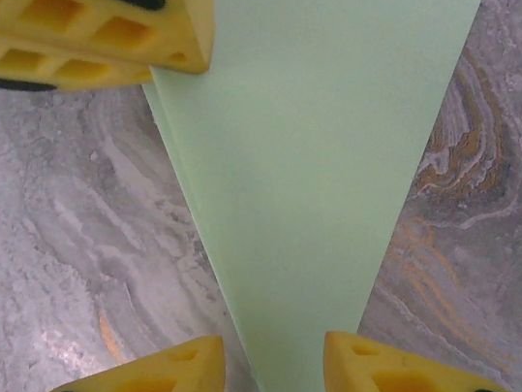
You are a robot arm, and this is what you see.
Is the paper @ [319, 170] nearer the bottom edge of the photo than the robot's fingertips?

No

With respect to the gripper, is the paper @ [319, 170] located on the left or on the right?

Right

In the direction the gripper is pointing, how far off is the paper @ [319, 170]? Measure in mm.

About 46 mm

